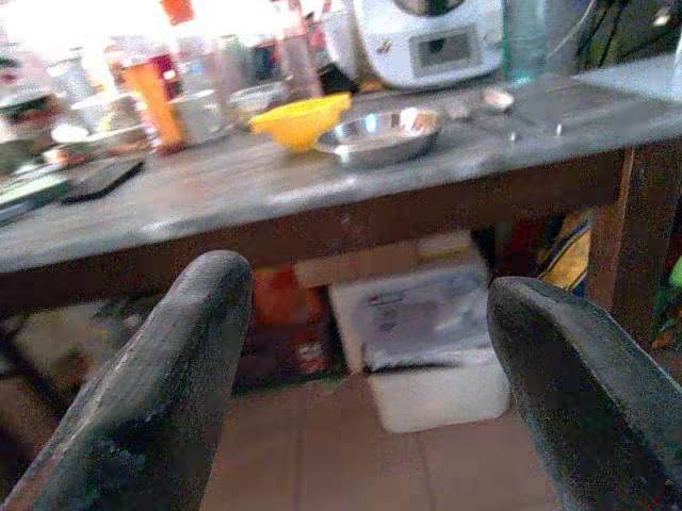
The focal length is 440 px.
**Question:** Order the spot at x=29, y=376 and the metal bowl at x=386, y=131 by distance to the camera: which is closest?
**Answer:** the metal bowl at x=386, y=131

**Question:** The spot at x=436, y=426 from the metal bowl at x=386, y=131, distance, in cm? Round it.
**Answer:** 75 centimeters

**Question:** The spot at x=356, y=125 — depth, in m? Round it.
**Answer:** 0.57 meters

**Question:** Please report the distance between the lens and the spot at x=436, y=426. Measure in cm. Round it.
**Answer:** 102 centimeters

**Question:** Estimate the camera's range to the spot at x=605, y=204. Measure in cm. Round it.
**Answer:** 51 centimeters

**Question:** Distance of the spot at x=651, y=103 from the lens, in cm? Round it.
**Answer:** 50 centimeters

